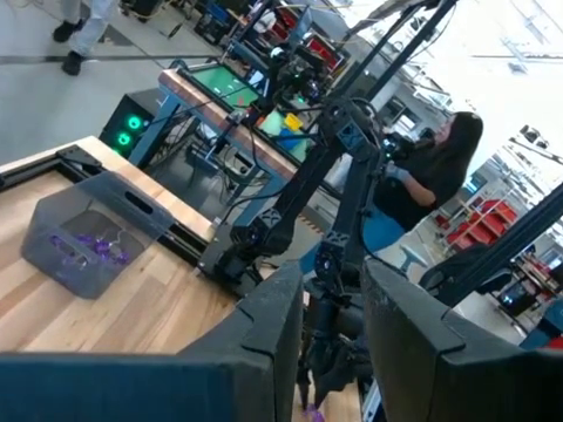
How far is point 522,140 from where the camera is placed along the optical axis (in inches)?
174.75

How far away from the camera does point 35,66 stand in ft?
8.872

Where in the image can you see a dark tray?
(87, 239)

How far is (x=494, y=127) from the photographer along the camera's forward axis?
4.529m

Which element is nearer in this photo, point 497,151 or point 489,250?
point 489,250

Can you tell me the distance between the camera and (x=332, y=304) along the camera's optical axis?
59.4cm

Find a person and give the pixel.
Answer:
(438,164)

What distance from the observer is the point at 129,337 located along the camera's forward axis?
0.537m

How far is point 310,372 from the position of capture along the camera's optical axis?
62.1cm

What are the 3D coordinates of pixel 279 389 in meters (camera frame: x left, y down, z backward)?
(0.000, 0.031, -0.066)

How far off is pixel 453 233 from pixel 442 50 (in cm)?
228.1

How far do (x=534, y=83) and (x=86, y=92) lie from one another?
15.138 ft

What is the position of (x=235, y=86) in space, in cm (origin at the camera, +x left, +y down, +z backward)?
(26.1, -71.2, -218.9)

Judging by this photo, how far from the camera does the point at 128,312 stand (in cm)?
56.6

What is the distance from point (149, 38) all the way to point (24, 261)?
193.20 inches

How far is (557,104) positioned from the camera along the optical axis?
403.0 centimetres

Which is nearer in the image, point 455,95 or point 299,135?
point 299,135

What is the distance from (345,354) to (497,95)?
489.6 centimetres

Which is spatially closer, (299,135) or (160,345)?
(160,345)
